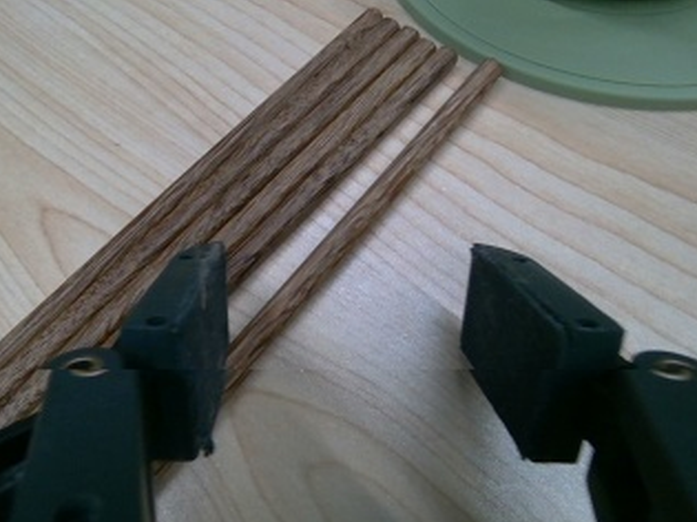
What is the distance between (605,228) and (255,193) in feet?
0.296

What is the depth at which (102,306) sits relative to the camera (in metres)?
0.106

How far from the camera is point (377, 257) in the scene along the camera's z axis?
4.76 inches

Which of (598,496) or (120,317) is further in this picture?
(120,317)

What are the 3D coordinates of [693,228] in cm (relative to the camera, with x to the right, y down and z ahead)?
(8.7, -0.8, 13.0)

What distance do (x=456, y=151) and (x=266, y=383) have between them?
0.083m

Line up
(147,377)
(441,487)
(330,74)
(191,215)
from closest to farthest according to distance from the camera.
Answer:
(147,377) → (441,487) → (191,215) → (330,74)

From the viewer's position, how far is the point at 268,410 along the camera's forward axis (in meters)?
0.101

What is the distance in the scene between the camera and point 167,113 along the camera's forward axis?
5.64 inches

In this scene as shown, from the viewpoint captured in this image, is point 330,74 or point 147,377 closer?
point 147,377

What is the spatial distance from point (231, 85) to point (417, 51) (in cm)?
5.9

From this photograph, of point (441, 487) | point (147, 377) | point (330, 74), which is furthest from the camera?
point (330, 74)

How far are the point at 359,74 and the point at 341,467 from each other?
0.110 m

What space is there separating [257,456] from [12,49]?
16.1cm

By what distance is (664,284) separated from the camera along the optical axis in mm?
121

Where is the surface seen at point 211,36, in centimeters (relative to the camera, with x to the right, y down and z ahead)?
(-4.8, -7.8, 16.2)

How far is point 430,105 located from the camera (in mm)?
149

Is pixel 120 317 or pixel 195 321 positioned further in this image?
pixel 120 317

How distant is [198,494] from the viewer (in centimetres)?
9.2

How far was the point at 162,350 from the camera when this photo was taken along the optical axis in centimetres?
6.5

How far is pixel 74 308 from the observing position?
0.106 m

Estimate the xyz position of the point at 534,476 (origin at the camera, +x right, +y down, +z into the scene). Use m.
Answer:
(0.036, 0.043, 0.098)

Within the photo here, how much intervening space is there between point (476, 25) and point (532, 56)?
0.021m
